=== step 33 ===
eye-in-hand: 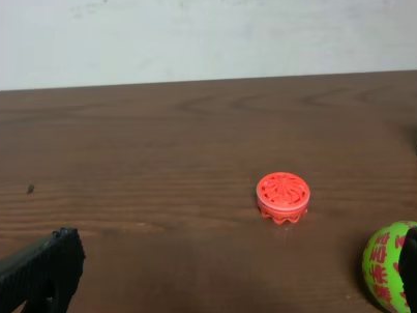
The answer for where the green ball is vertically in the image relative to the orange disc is down.
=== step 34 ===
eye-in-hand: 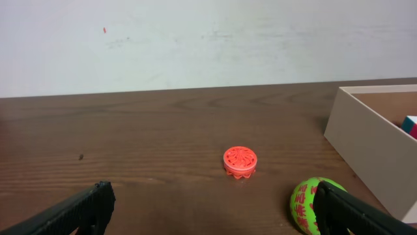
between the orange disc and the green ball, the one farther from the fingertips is the orange disc.
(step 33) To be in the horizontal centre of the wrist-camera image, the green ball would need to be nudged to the left.
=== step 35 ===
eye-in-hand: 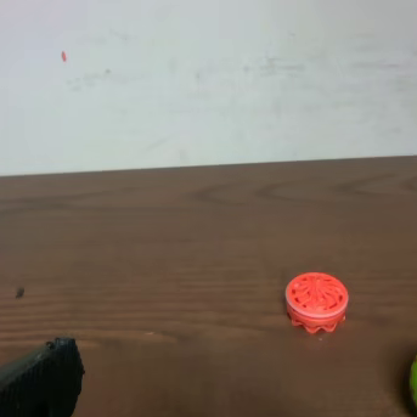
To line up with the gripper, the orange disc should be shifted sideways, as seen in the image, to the left.
